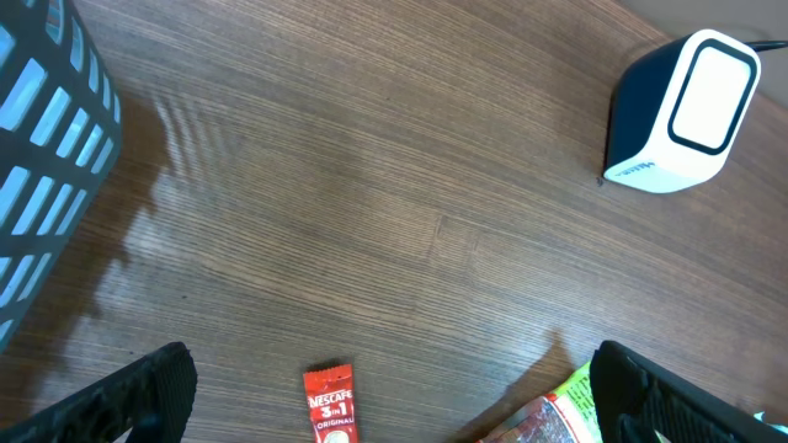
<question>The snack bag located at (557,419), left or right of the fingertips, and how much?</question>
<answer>5.5 inches to the right</answer>
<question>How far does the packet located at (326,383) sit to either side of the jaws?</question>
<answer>1.9 inches to the left</answer>
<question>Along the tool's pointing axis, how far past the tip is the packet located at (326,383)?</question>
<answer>~5.3 inches</answer>
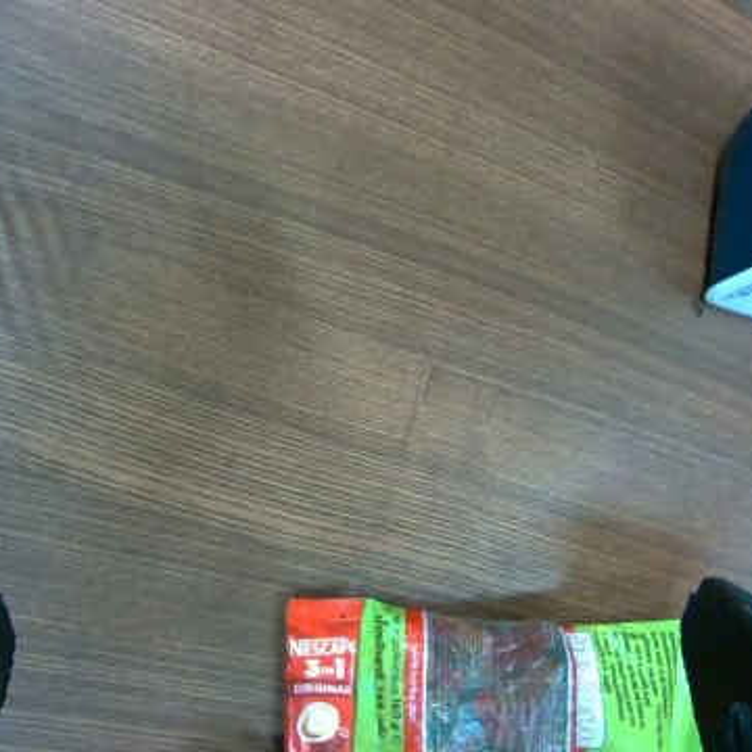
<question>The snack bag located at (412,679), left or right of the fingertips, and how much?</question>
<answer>1.1 inches to the right</answer>
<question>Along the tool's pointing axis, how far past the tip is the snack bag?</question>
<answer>~5.7 inches</answer>
